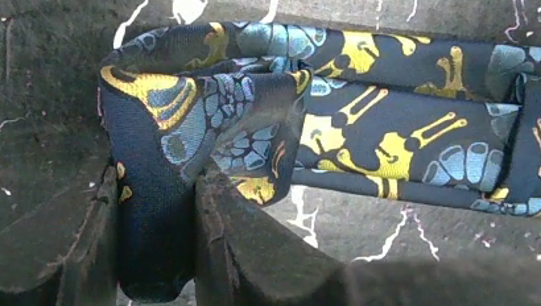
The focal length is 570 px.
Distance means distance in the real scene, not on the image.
Going straight from the point at column 503, row 242 to the point at column 384, row 114 covers 3 inches.
The point at column 334, row 244 is at a depth of 9 inches.
The distance from the camera to the point at column 306, row 263 comes out to 3 inches.
The distance from the camera to the point at column 384, row 114 is 8 inches.
The distance from the camera to the point at column 503, row 119 is 9 inches.
